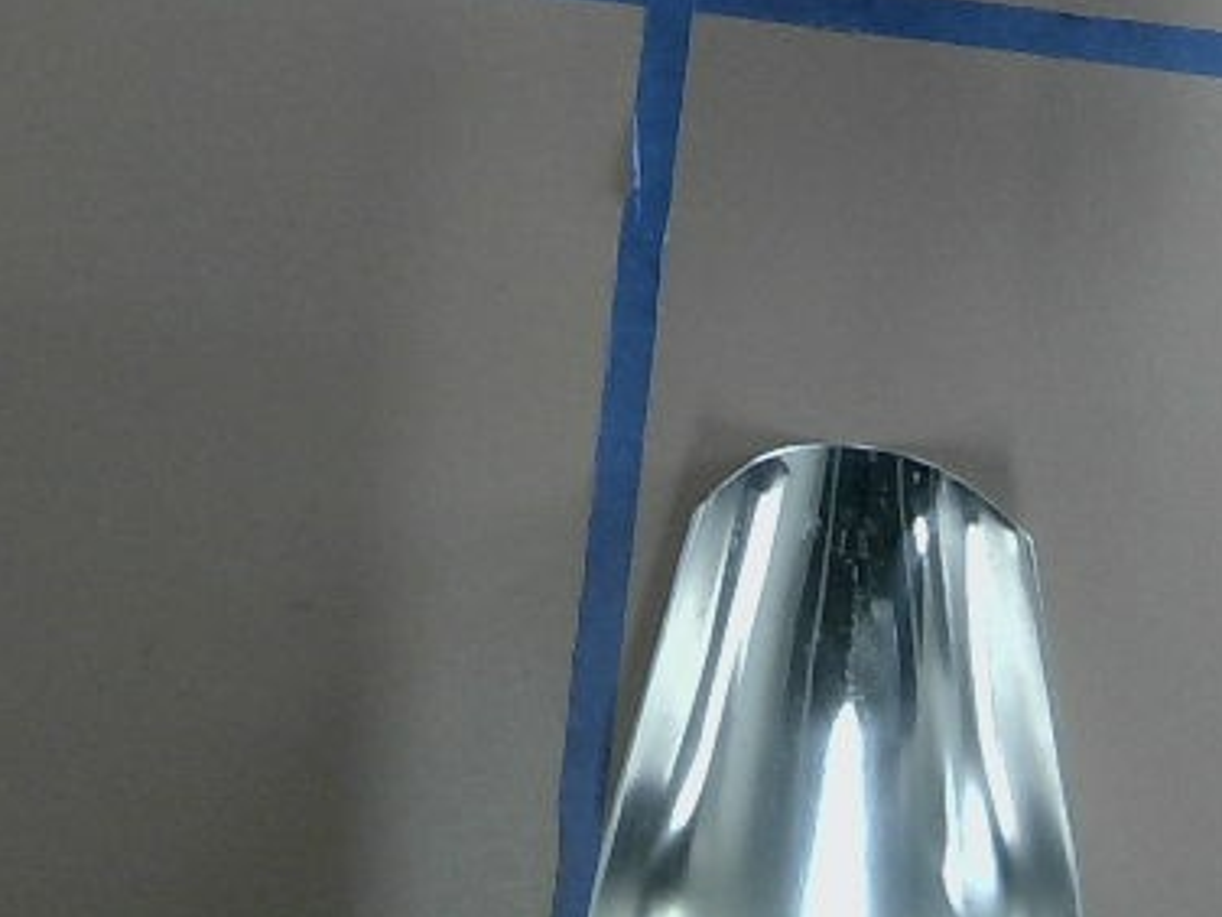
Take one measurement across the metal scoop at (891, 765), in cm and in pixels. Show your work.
Real span ≈ 9.2 cm
Edge pixels: (622, 765), (1057, 765)
Span in pixels = 1057 - 622 = 435 px
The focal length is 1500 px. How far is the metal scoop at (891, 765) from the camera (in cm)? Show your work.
Depth = focal length * real span / span in pixels = 1500 * 9.2 / 435 = 31.7 cm
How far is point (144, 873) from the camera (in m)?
0.316
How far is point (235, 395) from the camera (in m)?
0.316
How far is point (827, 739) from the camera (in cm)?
31.1
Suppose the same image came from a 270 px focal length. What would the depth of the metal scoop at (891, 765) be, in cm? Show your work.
Depth = focal length * real span / span in pixels = 270 * 9.2 / 435 = 5.7 cm
